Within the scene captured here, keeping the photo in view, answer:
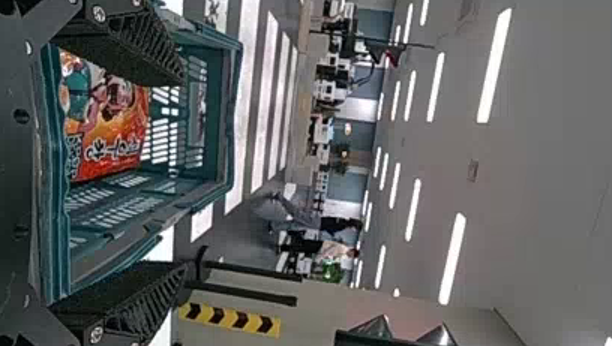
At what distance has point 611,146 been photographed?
200.9 cm

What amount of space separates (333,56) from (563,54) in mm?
6726

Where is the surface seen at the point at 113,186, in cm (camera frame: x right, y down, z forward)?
(-23.7, 1.7, 39.7)

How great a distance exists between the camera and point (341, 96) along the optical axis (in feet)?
32.20

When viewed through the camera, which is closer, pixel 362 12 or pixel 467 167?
pixel 467 167

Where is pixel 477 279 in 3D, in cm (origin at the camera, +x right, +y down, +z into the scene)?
(183.1, 113.7, 344.9)

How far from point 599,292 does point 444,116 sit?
396.0 cm

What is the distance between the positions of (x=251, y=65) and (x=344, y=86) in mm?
6750

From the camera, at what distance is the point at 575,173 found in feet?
7.45

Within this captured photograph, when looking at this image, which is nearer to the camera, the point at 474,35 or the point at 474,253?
the point at 474,253

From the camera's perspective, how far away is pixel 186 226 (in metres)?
2.44

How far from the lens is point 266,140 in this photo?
15.134 ft

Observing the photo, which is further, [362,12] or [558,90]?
[362,12]

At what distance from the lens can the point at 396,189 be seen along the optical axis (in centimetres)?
828.2

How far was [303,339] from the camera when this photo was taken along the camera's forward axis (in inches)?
94.66

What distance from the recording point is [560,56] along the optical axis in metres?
2.64

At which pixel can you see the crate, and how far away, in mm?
(231, 114), 442 mm

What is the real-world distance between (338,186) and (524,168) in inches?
389.55
